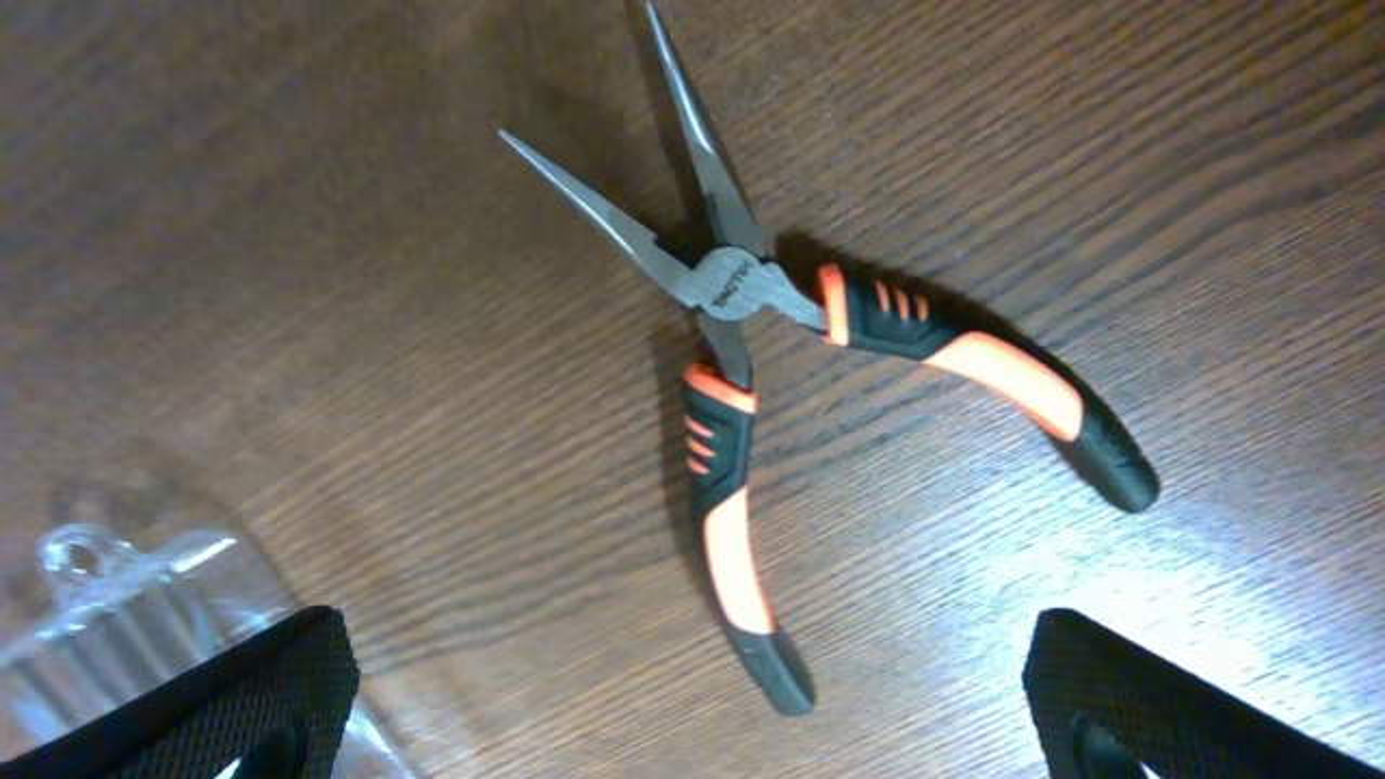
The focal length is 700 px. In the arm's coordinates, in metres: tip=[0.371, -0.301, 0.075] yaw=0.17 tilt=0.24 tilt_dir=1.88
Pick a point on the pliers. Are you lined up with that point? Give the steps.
Pliers: pixel (905, 321)
Going straight down, the gripper lands at: (696, 486)
Gap right in the picture ≈ 0.044 m
Gap up in the picture ≈ 0.038 m
Picture right, in the arm's axes = (cos(yaw), sin(yaw)) = (cos(0.17), sin(0.17)) = (0.986, 0.169)
Picture up, in the arm's axes = (-sin(yaw), cos(yaw)) = (-0.169, 0.986)
Move = gap right × picture right + gap up × picture up = 0.044 × (0.986, 0.169) + 0.038 × (-0.169, 0.986) = (0.037, 0.045) m
Goal = tip + move = (0.371, -0.301) + (0.037, 0.045) = (0.408, -0.256) m
Length of the move = √(0.037² + 0.045²) = 0.058 m
Lined up (within 0.02 m)? 0.058 ≥ 0.02, so no
